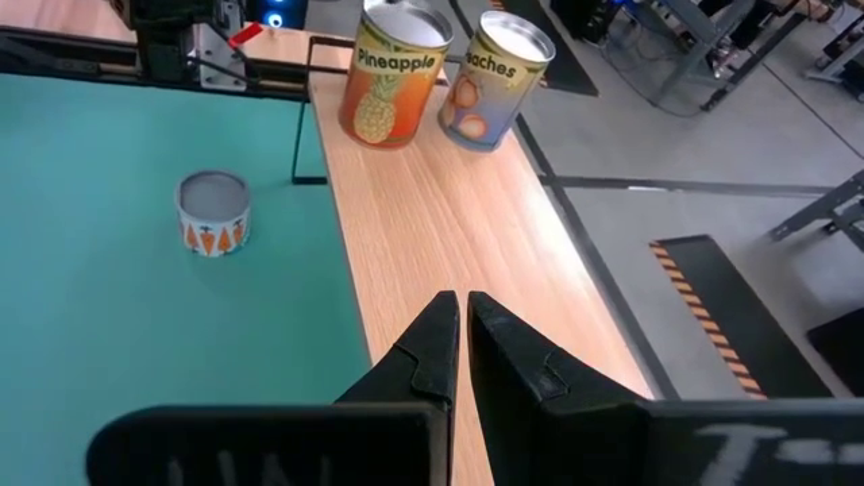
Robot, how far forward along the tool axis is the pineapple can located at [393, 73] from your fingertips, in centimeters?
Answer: 23.8 centimeters
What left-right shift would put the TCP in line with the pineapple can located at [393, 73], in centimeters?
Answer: left: 3.8 centimeters
